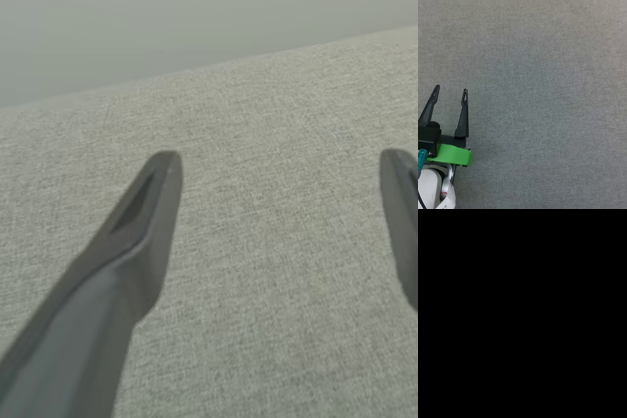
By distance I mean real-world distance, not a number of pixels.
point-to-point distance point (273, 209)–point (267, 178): 0.8 inches
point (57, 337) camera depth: 2.7 inches
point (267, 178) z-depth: 8.7 inches
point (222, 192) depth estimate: 8.6 inches
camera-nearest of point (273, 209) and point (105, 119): Point (273, 209)
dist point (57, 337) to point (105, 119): 9.0 inches
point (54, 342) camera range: 2.7 inches
